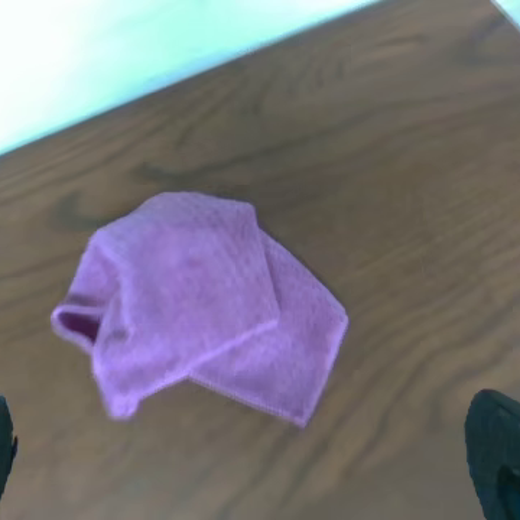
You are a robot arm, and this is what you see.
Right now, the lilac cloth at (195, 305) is 226 mm from the gripper tips.
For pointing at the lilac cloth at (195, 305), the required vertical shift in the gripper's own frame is down.
